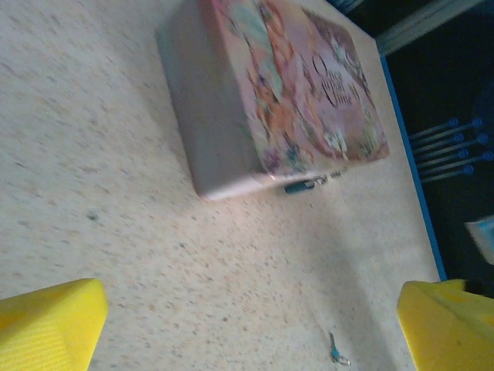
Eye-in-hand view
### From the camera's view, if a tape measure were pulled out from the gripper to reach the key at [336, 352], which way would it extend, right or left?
right

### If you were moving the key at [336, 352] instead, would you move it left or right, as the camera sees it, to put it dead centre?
left

